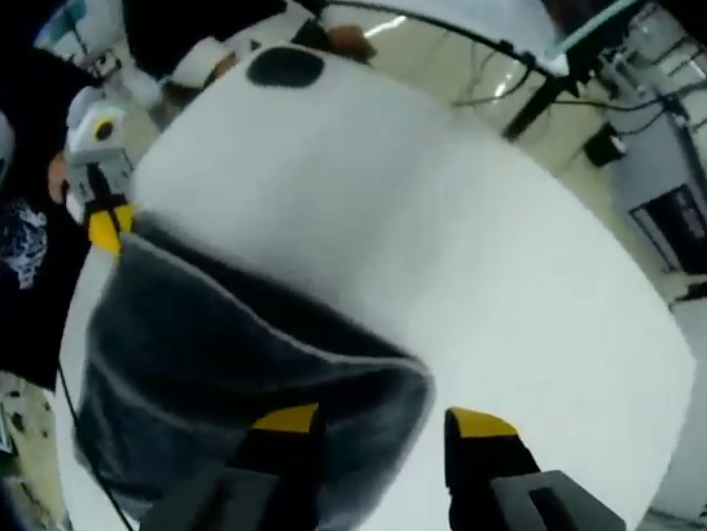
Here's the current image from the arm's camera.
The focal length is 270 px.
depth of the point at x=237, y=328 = 19.9 centimeters
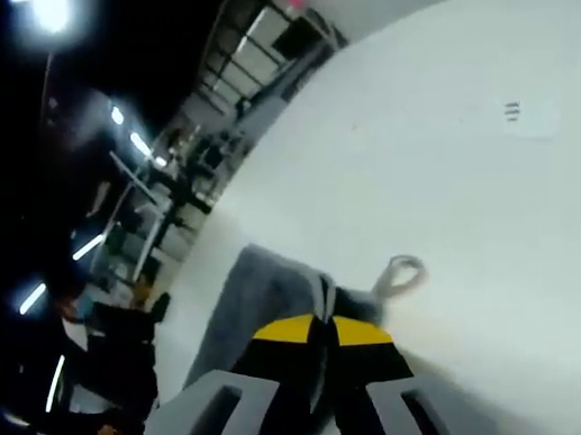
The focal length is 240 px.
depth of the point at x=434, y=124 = 18.3 centimeters
